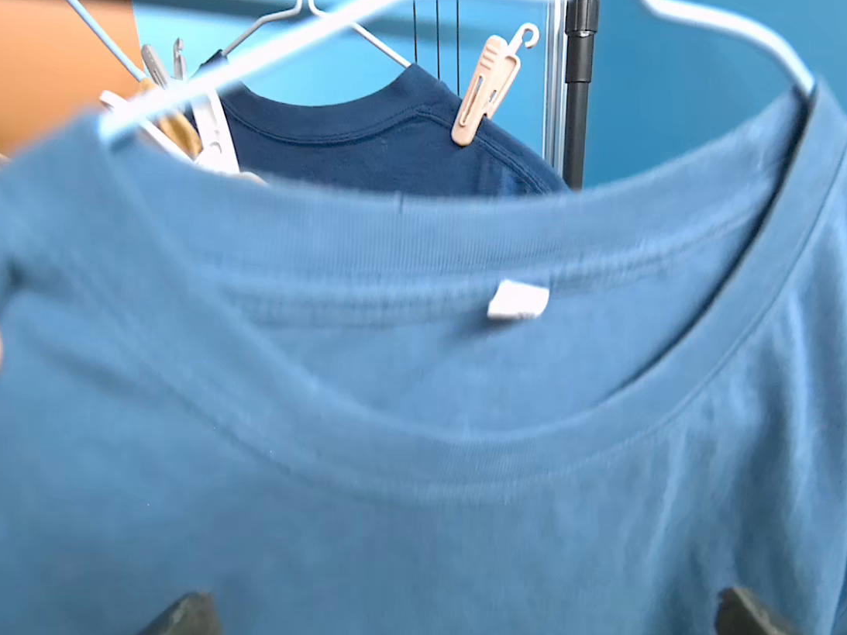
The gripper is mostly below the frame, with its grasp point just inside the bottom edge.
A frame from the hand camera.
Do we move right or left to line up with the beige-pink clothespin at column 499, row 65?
right
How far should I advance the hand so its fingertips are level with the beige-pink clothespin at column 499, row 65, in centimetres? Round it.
31 cm
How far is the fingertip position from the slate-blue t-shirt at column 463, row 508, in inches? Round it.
1 in
